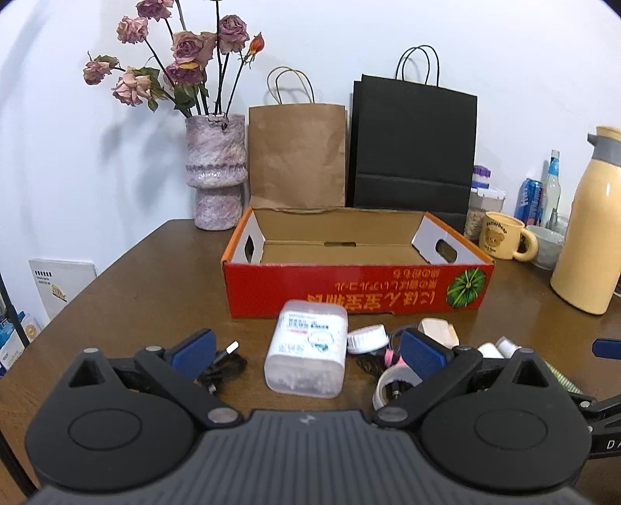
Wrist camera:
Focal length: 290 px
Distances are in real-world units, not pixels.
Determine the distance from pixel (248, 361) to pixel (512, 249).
They're about 56 centimeters apart.
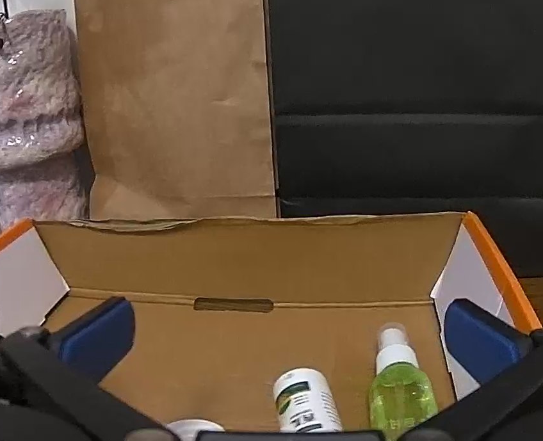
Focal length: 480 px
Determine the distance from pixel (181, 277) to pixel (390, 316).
They're about 16 centimeters apart.
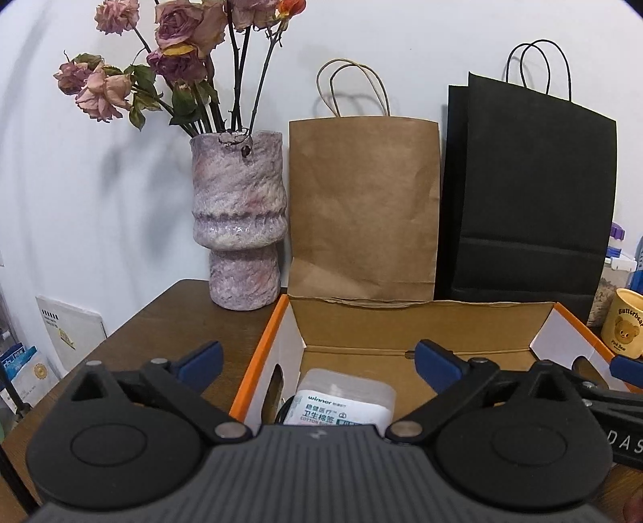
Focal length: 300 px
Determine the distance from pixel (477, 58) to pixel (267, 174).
They're about 38 centimeters apart.
